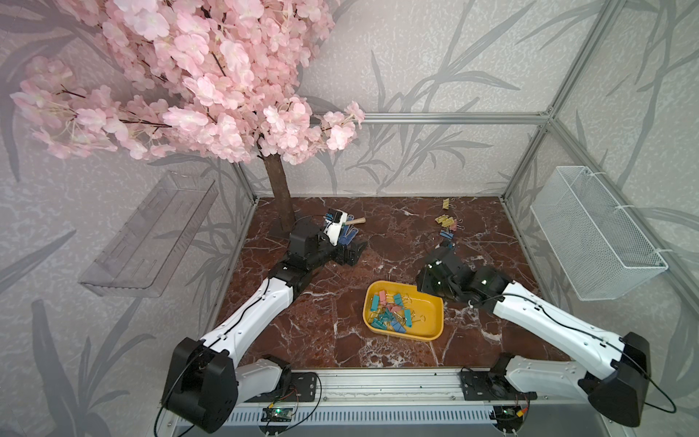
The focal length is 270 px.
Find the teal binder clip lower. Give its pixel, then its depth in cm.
(376, 301), 89.1 cm
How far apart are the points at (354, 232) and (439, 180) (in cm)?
46.1
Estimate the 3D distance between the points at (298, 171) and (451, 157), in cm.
66.0
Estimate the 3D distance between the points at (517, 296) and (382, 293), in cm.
48.2
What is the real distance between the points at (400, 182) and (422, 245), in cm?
32.1
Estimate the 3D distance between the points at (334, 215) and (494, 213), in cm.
80.7
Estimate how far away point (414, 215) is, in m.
1.17
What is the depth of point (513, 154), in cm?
111.1
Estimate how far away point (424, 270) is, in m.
0.69
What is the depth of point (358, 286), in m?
0.95
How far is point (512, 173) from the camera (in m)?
1.18
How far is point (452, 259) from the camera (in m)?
0.57
